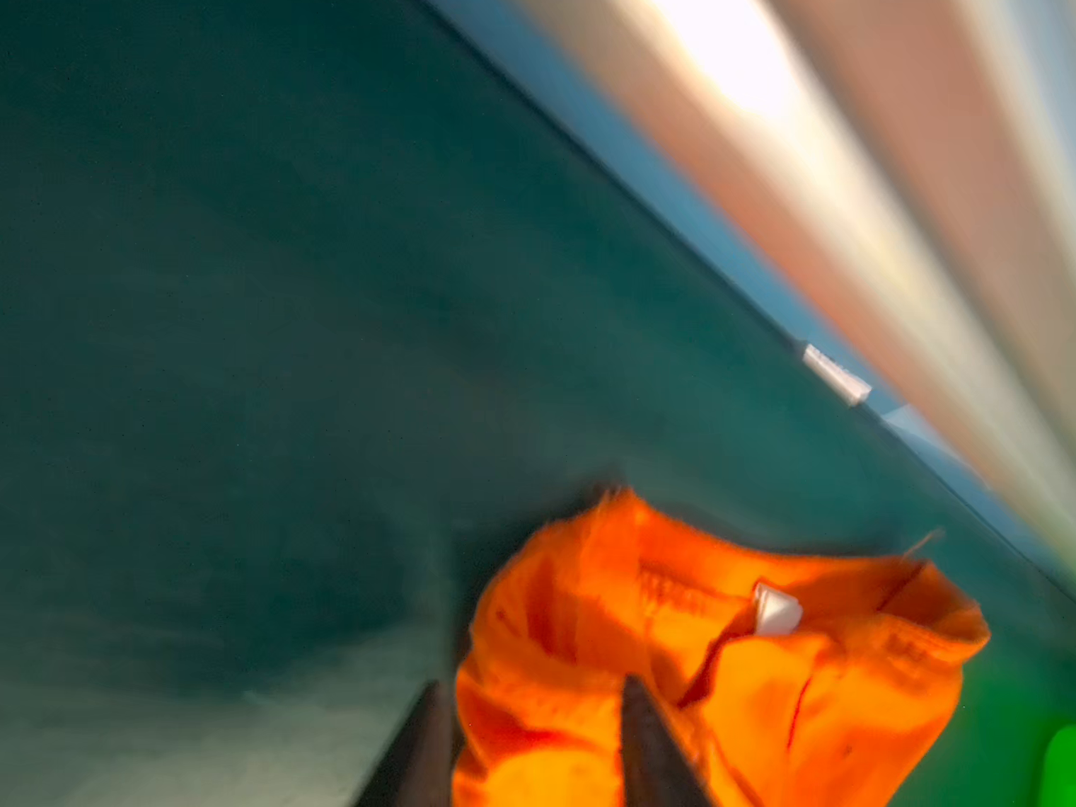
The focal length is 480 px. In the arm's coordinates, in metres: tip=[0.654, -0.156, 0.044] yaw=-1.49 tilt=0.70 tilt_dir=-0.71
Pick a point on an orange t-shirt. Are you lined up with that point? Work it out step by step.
Orange t-shirt: at (806, 716)
Going straight down, the gripper lands at: (501, 637)
Error right in the image ≈ 0.120 m
Error up in the image ≈ -0.056 m
Image right, in the arm's axes = (cos(yaw), sin(yaw)) = (cos(-1.49), sin(-1.49)) = (0.081, -0.997)
Image up, in the arm's axes = (-sin(yaw), cos(yaw)) = (0.997, 0.081)
Move = error right × image right + error up × image up = 0.120 × (0.081, -0.997) + (-0.056) × (0.997, 0.081) = (-0.046, -0.124) m
Target = tip + move = (0.654, -0.156) + (-0.046, -0.124) = (0.608, -0.280) m
Length of the move = √((-0.046)² + (-0.124)²) = 0.132 m
Lined up (within 0.02 m)? 0.132 ≥ 0.02, so no
